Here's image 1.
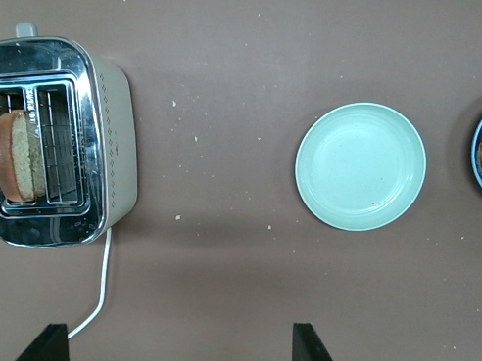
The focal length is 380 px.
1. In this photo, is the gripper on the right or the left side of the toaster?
right
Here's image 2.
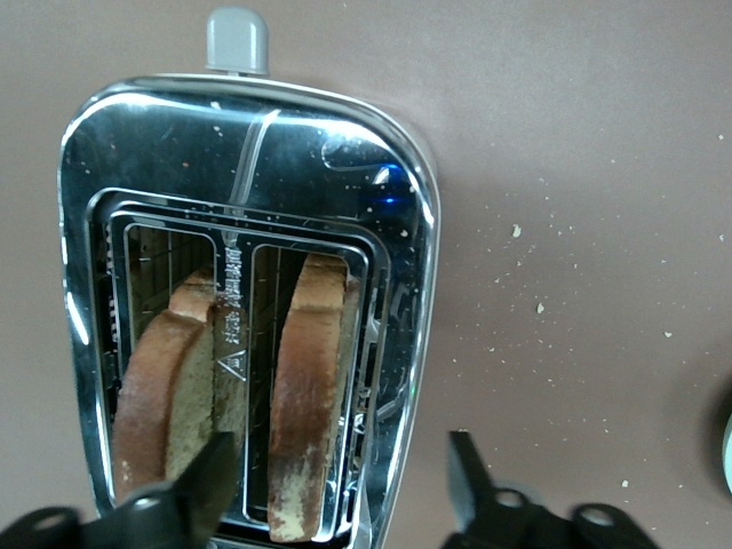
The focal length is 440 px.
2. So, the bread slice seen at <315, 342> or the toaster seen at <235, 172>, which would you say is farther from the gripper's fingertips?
the toaster
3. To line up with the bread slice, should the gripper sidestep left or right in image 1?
left
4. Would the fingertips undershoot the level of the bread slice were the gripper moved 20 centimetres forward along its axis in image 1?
yes
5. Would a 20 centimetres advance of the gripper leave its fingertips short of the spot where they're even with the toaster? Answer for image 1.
yes
